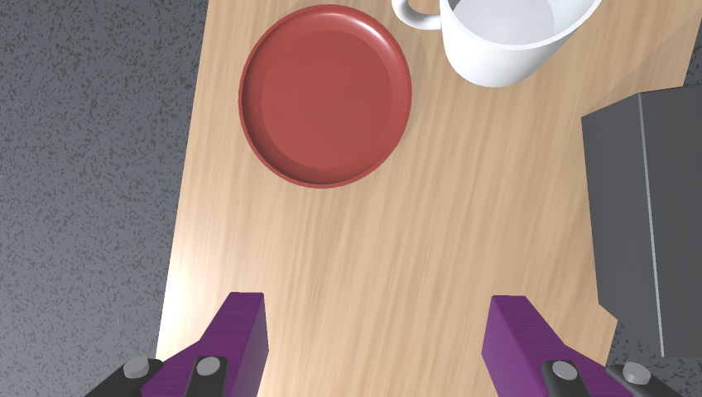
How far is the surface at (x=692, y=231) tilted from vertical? About 90°
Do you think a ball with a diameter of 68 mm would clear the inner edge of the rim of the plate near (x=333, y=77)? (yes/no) Yes
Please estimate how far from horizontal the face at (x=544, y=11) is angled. About 0°
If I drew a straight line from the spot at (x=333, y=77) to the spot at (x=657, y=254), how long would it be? About 238 mm
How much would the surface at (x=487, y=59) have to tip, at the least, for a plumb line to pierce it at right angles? About 89°
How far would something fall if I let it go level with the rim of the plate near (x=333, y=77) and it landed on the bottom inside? About 9 mm
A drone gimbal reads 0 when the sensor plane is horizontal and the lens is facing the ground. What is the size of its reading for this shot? About 14°
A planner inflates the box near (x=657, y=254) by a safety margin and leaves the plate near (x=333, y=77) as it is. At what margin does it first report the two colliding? About 117 mm
